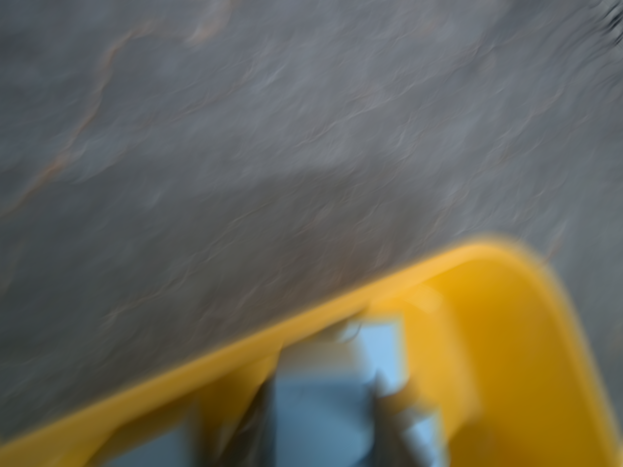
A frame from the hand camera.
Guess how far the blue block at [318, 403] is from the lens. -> 3.1 inches
